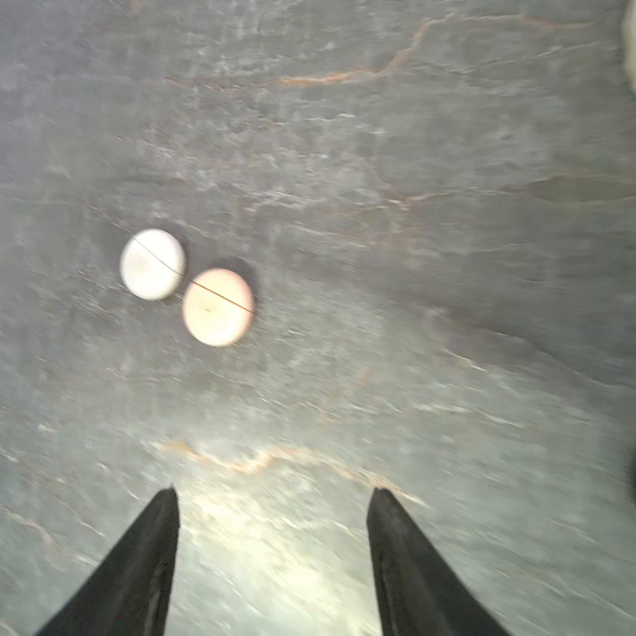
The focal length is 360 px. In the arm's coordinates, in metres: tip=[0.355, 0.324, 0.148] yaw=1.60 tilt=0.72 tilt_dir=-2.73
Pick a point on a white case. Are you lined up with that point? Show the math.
White case: pixel (152, 264)
Going straight down, the gripper lands at: (337, 434)
Error right in the image ≈ -0.128 m
Error up in the image ≈ 0.109 m
Image right, in the arm's axes = (cos(yaw), sin(yaw)) = (cos(1.60), sin(1.60)) = (-0.029, 1.000)
Image up, in the arm's axes = (-sin(yaw), cos(yaw)) = (-1.000, -0.029)
Move = error right · image right + error up · image up = -0.128 · (-0.029, 1.000) + 0.109 · (-1.000, -0.029) = (-0.105, -0.131) m
Target = tip + move = (0.355, 0.324) + (-0.105, -0.131) = (0.250, 0.193) m
Distance to move = √((-0.105)² + (-0.131)²) = 0.168 m
Lined up (within 0.02 m)? 0.168 ≥ 0.02, so no
